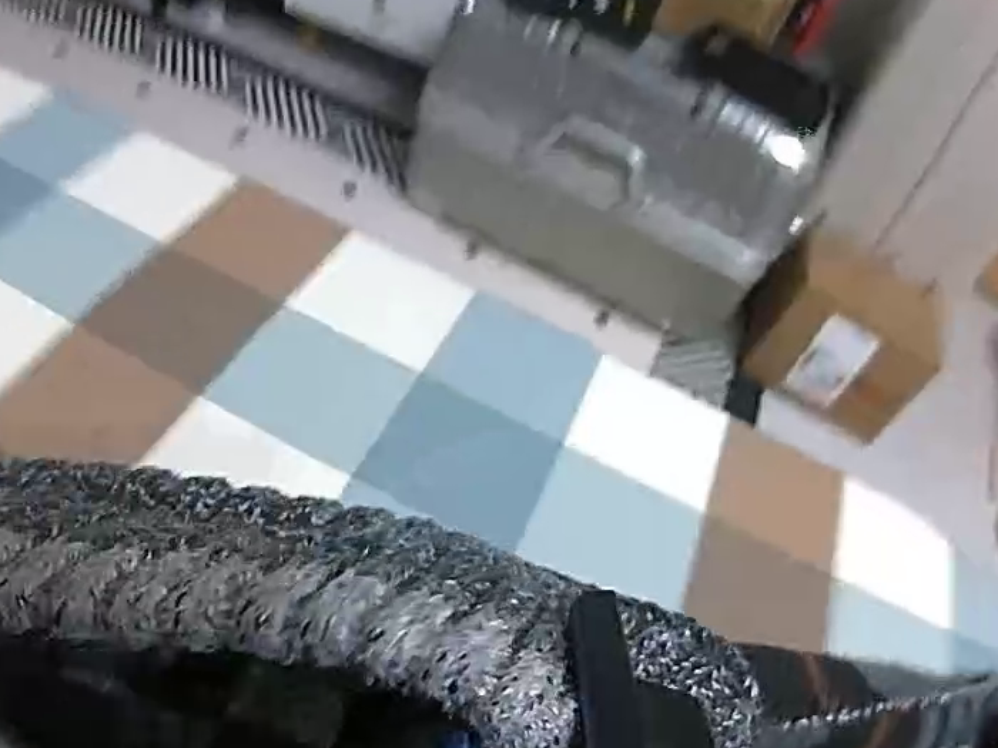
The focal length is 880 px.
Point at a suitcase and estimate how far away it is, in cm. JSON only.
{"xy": [632, 178], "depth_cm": 97.8}
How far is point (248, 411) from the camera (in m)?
0.30
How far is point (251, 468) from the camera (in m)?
0.28
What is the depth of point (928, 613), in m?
0.35
